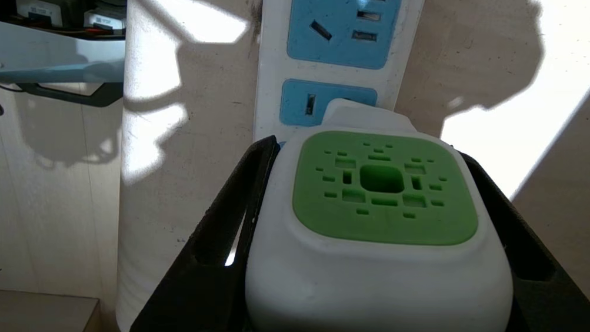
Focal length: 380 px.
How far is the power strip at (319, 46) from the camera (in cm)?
13.7
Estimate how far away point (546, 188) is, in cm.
20.7
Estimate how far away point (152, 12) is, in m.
0.147
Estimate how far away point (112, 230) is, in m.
1.152
